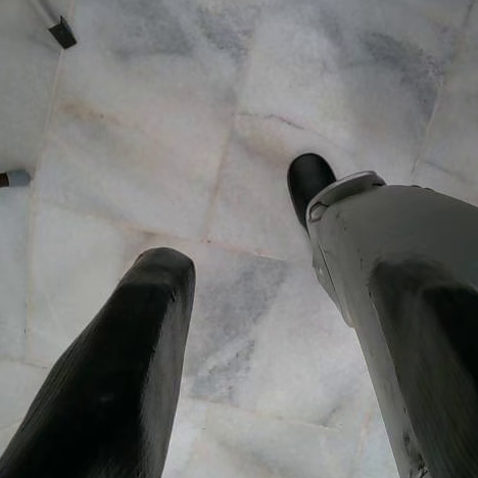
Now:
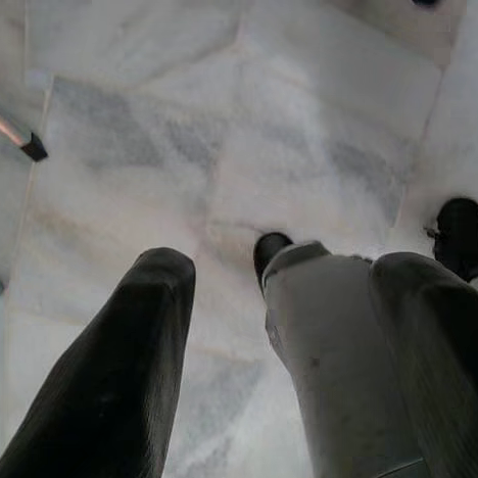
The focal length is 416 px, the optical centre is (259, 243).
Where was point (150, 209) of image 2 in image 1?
[178, 100]
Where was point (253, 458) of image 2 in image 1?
[277, 364]
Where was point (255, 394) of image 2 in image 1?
[281, 296]
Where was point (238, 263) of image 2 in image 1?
[267, 156]
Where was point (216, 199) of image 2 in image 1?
[245, 89]
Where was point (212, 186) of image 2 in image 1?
[242, 75]
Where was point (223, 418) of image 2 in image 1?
[247, 320]
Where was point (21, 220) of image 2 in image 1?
[49, 109]
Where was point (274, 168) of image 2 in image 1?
[306, 57]
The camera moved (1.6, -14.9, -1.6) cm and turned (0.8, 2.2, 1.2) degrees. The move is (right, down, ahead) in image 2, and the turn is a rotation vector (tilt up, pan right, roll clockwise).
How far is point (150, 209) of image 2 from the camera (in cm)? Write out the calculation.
Same point in image 1: (178, 100)
Lens distortion: small
With the camera's turn undone = (178, 100) rotated by (-0.8, -2.2, -1.2) degrees = (159, 107)
Disparity in y = 107 − 209 = -102 px
Pixels from centre = 107 − 243 = -136 px
Depth = (focal length × move down − pixels from centre × move ahead) / disparity = (416 × (-14.9) − (-136) × (-1.6)) / (-102) = (-6198.4 − 217.6) / (-102) = -6416 / (-102) = 62.9 cm
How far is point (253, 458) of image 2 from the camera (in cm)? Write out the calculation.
Same point in image 1: (277, 364)
Lens distortion: small
With the camera's turn undone = (277, 364) rotated by (-0.8, -2.2, -1.2) degrees = (264, 370)
Disparity in y = 370 − 458 = -88 px
Pixels from centre = 370 − 243 = 127 px
Depth = (focal length × move down − pixels from centre × move ahead) / disparity = (416 × (-14.9) − 127 × (-1.6)) / (-88) = (-6198.4 − (-203.2)) / (-88) = -5995.2 / (-88) = 68.1 cm
